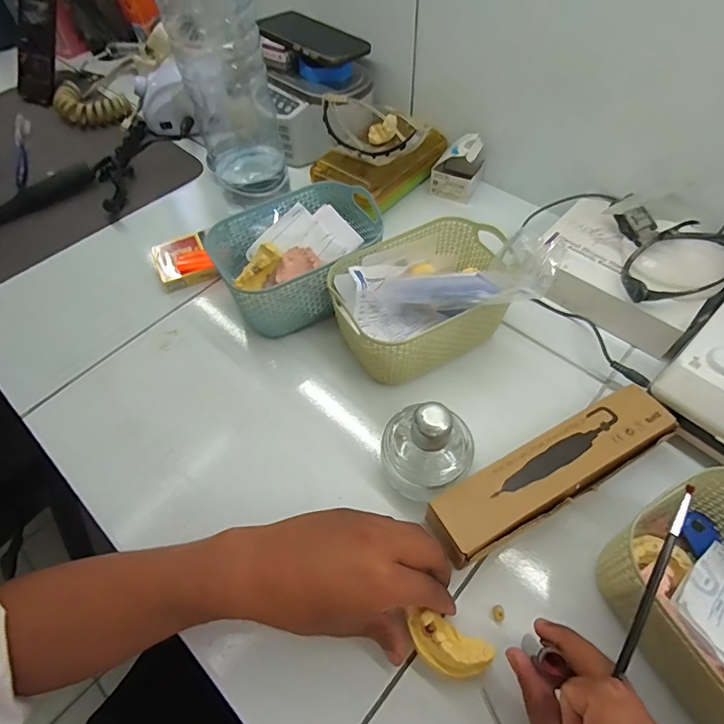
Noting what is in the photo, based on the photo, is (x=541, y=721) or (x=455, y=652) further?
(x=455, y=652)

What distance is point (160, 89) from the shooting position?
67.7cm

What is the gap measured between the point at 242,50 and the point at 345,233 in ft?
0.643

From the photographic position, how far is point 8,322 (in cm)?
51.6

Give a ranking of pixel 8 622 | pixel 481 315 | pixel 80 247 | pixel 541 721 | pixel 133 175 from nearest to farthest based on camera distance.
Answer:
pixel 541 721, pixel 8 622, pixel 481 315, pixel 80 247, pixel 133 175

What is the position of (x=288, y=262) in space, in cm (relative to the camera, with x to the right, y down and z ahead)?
(-7.8, -10.5, 47.4)

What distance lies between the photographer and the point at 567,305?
0.481m

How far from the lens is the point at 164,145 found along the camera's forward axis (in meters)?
0.654

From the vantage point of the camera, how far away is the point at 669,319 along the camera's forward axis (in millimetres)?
423

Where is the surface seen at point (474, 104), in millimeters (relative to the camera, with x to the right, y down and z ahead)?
(186, -425, 738)

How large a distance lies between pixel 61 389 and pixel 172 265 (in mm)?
176

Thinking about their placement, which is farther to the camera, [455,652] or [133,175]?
[133,175]

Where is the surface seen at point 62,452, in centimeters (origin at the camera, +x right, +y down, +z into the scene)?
(-28.1, 8.5, 42.0)

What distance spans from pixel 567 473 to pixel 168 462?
341mm

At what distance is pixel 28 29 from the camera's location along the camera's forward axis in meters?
0.770

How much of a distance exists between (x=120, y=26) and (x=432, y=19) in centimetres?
63.3

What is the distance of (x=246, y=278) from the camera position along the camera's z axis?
17.91 inches

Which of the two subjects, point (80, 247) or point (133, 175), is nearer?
point (80, 247)

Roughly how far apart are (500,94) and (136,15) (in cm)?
66.5

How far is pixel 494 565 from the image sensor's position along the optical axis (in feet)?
1.154

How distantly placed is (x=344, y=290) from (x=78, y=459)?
0.962 feet

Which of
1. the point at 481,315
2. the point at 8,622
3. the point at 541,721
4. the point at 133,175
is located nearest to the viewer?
the point at 541,721

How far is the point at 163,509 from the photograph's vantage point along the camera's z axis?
379 mm
